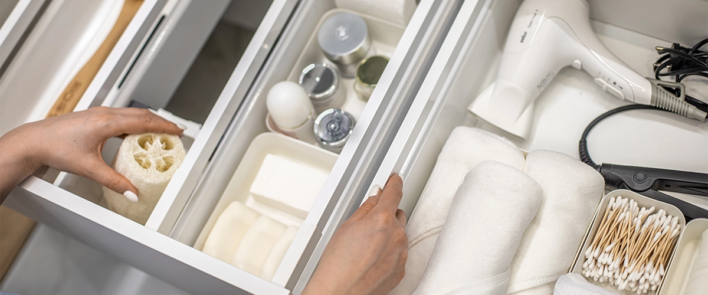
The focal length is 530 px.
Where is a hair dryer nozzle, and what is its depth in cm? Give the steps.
Location: (505, 107)
Edge pixels: (479, 94), (531, 120)
Size in pixels = sqrt((531 - 479)^2 + (120 - 94)^2) = 58 px
True size ≈ 6.9 cm
Distance from the camera = focal length * true size / size in pixels = 530 * 6.9 / 58 = 63.1 cm
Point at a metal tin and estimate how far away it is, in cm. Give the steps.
Location: (344, 41)
Edge pixels: (338, 13), (351, 77)
Size in pixels = sqrt((351 - 338)^2 + (77 - 13)^2) = 65 px
True size ≈ 8.2 cm
Distance from the camera = focal length * true size / size in pixels = 530 * 8.2 / 65 = 66.9 cm
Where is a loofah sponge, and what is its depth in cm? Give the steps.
Location: (145, 171)
Edge pixels: (123, 215), (163, 134)
Size in pixels = sqrt((163 - 123)^2 + (215 - 134)^2) = 90 px
True size ≈ 9.7 cm
Distance from the camera = focal length * true size / size in pixels = 530 * 9.7 / 90 = 57.1 cm
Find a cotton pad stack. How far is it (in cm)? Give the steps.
Location: (249, 240)
Edge pixels: (211, 230), (287, 251)
Size in pixels = sqrt((287 - 211)^2 + (251 - 230)^2) = 79 px
True size ≈ 8.8 cm
Distance from the camera = focal length * true size / size in pixels = 530 * 8.8 / 79 = 59.0 cm
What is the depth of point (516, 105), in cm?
62.0
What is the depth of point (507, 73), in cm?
61.7
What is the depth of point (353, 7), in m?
0.68
